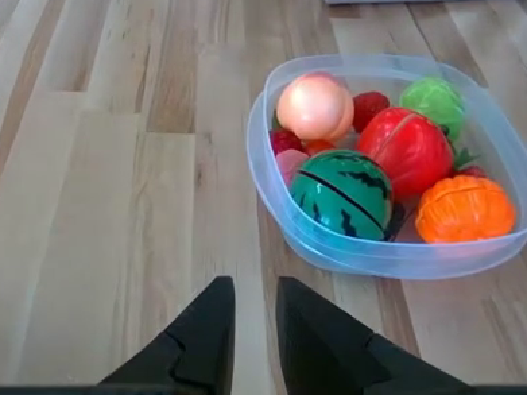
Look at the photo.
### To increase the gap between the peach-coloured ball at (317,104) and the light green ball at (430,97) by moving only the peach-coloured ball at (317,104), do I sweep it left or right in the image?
left

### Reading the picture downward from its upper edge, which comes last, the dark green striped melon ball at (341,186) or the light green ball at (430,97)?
the dark green striped melon ball

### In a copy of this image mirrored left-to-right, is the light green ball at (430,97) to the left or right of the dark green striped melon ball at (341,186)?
left

